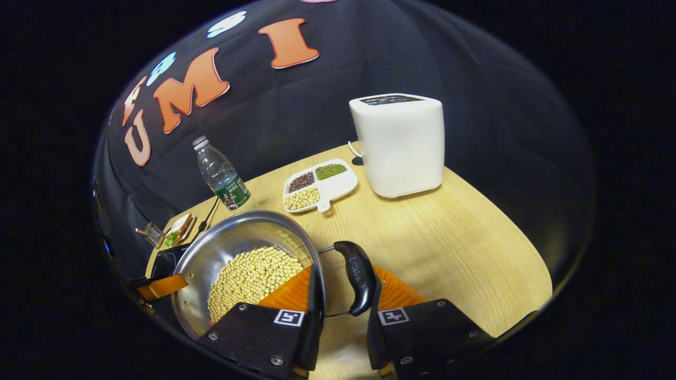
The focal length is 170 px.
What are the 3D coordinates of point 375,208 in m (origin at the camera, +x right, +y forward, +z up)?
(0.057, 0.255, -0.025)

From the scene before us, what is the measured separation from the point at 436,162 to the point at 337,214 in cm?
17.7

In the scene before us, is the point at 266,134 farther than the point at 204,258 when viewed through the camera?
Yes

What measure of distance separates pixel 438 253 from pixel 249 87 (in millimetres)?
666

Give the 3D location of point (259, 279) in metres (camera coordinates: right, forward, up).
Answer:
(-0.099, 0.168, -0.120)

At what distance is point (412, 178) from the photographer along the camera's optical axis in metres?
0.22

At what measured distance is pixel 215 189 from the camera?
0.804ft

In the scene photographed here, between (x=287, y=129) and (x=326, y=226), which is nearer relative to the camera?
(x=326, y=226)

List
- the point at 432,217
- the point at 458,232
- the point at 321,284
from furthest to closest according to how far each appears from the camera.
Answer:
1. the point at 432,217
2. the point at 458,232
3. the point at 321,284

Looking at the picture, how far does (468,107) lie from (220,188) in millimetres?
801

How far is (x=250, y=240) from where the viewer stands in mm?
208

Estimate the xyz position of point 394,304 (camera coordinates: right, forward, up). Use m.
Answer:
(0.031, 0.072, -0.071)

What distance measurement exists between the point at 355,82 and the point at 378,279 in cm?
61.7

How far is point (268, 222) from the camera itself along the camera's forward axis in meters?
0.19

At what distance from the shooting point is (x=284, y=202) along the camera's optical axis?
31.0 centimetres

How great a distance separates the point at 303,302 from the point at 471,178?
2.630ft

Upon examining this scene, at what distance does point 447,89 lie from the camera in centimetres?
39.7

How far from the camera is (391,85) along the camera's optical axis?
1.546ft

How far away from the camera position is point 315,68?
1.319 feet

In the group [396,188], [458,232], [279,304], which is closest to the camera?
[279,304]

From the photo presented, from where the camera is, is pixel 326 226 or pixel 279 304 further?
pixel 326 226

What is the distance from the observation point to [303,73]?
0.41 meters

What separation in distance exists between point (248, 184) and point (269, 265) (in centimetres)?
40.8
